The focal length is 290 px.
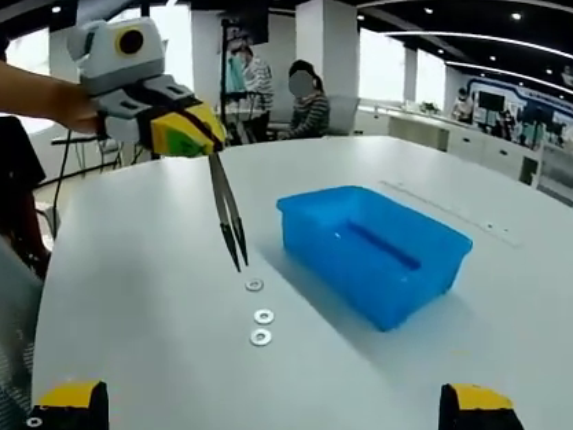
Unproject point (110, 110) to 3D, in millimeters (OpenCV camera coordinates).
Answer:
(-132, -86, 184)

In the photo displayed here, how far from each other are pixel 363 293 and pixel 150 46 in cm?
27.8

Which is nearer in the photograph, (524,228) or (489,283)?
(489,283)

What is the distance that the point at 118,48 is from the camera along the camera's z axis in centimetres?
18.4

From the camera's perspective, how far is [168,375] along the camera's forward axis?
0.520ft

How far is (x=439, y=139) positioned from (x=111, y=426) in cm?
354.8

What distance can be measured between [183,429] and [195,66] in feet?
15.31

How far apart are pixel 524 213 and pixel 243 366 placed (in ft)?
2.05

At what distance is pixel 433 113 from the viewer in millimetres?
4675

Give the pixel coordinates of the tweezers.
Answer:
(227, 213)

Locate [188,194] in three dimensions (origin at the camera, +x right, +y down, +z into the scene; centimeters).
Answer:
(-16.3, -3.8, 47.0)

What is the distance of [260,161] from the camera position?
2.186ft

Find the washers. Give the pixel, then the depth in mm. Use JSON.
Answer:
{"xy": [263, 318], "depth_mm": 215}

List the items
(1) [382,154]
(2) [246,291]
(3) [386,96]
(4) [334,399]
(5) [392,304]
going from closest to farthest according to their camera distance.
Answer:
(4) [334,399] → (5) [392,304] → (2) [246,291] → (1) [382,154] → (3) [386,96]

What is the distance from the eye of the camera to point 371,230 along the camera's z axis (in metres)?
0.34

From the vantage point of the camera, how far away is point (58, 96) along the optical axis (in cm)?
20.1

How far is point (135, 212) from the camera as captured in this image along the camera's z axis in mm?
408

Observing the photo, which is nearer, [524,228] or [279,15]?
[524,228]

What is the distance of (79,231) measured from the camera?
0.35 meters
